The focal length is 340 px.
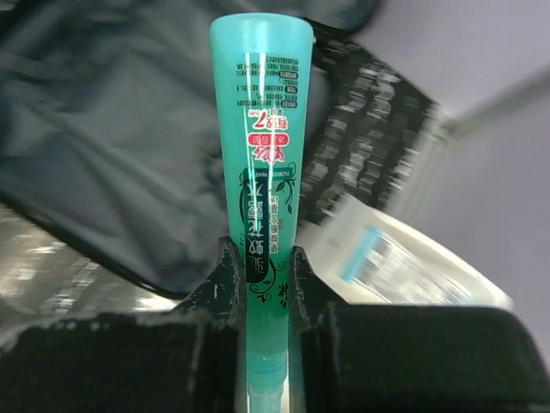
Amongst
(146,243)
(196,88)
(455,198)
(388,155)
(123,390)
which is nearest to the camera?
(123,390)

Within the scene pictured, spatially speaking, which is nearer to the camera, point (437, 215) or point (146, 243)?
point (146, 243)

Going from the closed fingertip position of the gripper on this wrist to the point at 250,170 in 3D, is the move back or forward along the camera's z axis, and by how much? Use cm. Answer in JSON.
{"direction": "back", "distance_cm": 2.8}

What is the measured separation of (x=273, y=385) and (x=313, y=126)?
0.419 metres

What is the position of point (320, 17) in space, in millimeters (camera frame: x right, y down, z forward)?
(64, -289, 501)

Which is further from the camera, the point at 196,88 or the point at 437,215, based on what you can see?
the point at 437,215

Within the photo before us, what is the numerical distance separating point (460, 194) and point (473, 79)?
215 mm

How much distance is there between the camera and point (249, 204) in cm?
12.4

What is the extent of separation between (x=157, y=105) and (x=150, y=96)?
0.017 m

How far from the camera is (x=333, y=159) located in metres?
0.616

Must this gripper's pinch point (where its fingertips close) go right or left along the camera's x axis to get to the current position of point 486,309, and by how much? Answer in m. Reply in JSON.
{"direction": "right", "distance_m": 0.024}

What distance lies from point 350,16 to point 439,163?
0.369 metres

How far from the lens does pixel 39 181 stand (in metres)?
0.441

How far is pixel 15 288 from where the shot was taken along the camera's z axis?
45.8 centimetres

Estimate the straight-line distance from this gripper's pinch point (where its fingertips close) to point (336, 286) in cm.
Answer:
18.1

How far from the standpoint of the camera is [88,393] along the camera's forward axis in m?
0.030

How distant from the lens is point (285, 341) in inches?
5.73

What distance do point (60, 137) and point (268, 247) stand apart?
19.42 inches

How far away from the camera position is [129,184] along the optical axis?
50.2 cm

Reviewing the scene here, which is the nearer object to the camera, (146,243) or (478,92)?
(146,243)

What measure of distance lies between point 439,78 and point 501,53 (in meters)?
0.116

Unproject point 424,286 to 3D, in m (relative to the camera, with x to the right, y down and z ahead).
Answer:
(0.134, 0.070, 0.306)

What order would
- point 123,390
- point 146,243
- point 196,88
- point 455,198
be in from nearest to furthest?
point 123,390 → point 146,243 → point 196,88 → point 455,198

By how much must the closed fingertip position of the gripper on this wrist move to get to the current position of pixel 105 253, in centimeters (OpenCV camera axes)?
(-20.6, 3.2, 25.3)

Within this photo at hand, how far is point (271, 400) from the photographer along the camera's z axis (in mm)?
153

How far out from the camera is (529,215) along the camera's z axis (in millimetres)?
431

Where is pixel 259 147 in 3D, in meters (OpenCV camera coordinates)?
(-0.006, -0.022, 0.118)
